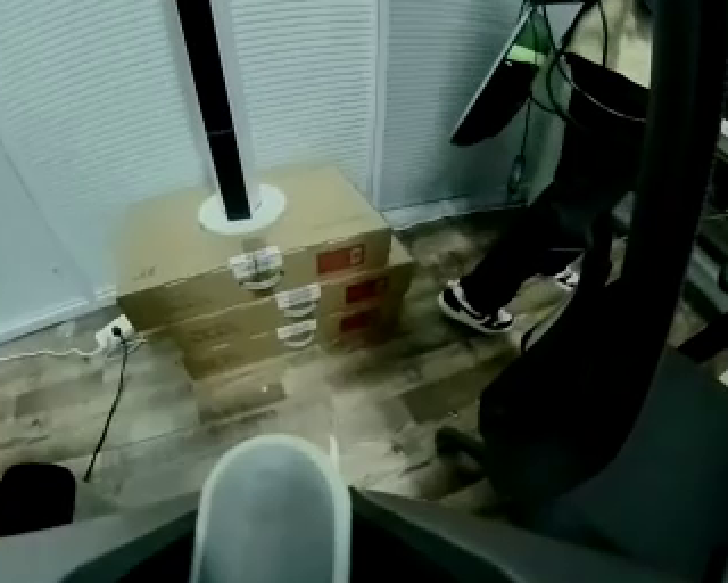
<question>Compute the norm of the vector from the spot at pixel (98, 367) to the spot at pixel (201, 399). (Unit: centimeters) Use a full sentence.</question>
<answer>The real-world distance between the spot at pixel (98, 367) and the spot at pixel (201, 399) is approximately 42.1 cm.</answer>
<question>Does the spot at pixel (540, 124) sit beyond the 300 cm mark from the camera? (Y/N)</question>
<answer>N</answer>
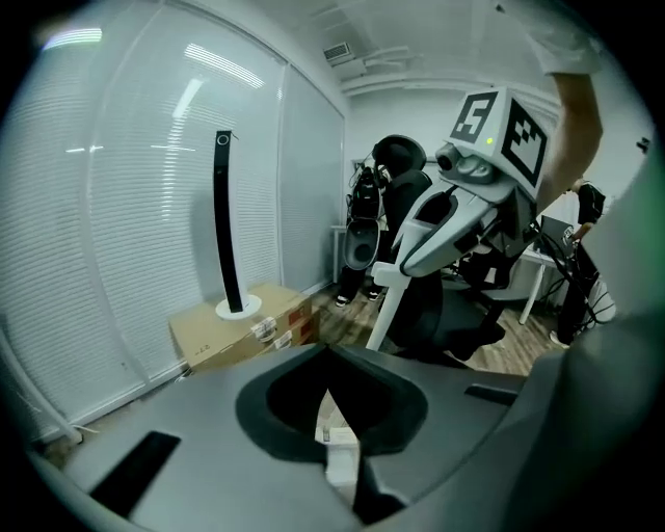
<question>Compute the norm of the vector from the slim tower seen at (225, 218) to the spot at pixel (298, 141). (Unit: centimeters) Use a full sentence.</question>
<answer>The real-world distance between the slim tower seen at (225, 218) and the spot at pixel (298, 141) is approximately 114.1 cm.</answer>
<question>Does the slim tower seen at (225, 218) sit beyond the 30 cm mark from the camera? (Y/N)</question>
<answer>Y</answer>
